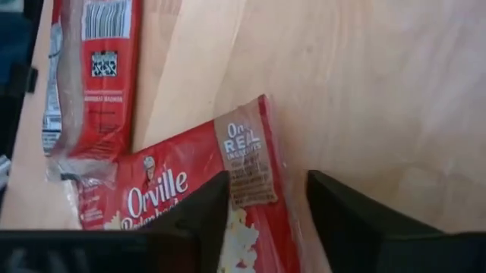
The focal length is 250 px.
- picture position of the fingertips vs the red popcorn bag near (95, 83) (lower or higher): lower
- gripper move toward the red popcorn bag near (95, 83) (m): 0.106 to the left / 0.034 up / 0.063 forward
